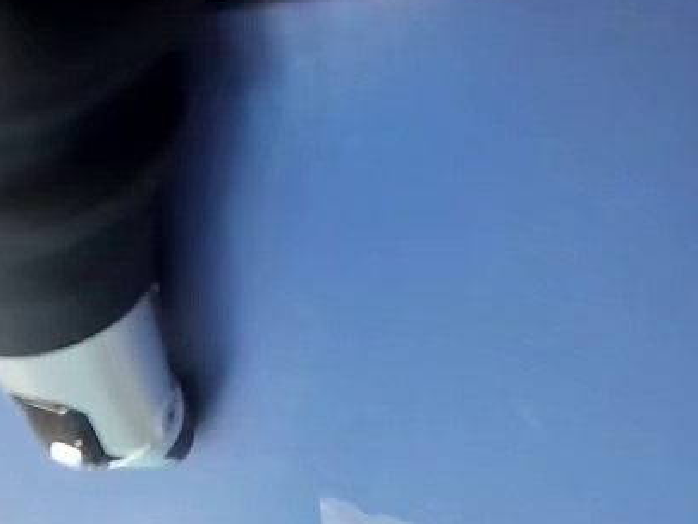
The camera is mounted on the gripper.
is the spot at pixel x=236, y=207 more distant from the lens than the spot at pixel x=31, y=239 Yes.
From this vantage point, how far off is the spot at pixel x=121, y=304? 74 millimetres.
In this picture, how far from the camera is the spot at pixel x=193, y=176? 77 millimetres.
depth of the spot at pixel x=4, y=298 65 millimetres.
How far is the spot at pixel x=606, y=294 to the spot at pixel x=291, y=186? 46 millimetres.
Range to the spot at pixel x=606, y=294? 79 millimetres.
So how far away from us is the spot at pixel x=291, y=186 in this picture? 75 millimetres.
